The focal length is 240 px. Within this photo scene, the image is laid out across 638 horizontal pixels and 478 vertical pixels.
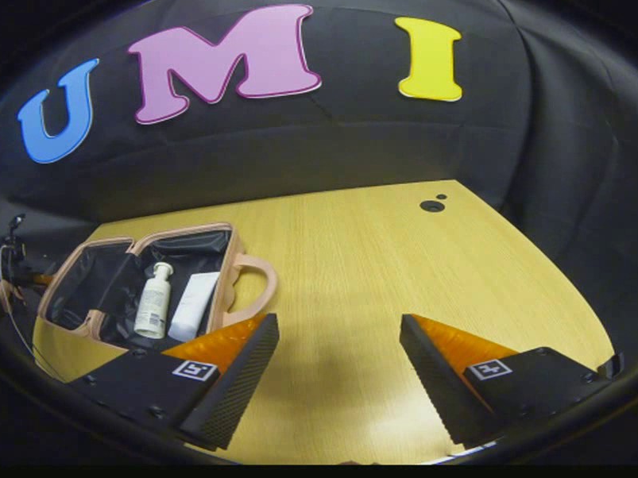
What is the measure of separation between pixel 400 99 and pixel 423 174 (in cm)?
23.9

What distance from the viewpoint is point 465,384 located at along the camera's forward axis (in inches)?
2.29

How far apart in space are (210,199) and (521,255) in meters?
0.714

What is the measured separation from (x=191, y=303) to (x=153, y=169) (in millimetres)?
393

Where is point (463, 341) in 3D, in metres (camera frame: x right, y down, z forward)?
(0.072, 0.059, 0.093)

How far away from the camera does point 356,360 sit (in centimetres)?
23.9

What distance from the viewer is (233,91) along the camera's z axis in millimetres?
340

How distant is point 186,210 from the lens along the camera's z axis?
22.58 inches

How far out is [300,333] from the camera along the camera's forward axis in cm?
27.8

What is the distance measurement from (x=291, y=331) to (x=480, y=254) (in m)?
0.341

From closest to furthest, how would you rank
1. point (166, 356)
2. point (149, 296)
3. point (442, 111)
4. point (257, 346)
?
1. point (166, 356)
2. point (257, 346)
3. point (149, 296)
4. point (442, 111)

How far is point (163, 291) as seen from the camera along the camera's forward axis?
31.2 centimetres

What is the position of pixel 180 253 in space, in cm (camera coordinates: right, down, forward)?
(-27.4, 3.2, 41.5)

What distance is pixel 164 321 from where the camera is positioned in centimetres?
27.4

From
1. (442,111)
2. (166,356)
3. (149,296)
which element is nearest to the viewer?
(166,356)

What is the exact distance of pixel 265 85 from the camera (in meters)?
0.341

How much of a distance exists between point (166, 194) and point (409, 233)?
58.7 centimetres

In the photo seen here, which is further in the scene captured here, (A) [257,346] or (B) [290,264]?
(B) [290,264]

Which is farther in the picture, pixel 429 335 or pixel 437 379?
pixel 429 335

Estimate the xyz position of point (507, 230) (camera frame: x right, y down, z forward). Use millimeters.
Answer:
(397, -22, 388)

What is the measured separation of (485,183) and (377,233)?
46.0 cm

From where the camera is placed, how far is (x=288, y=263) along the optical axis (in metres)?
0.388

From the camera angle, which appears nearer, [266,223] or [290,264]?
[290,264]
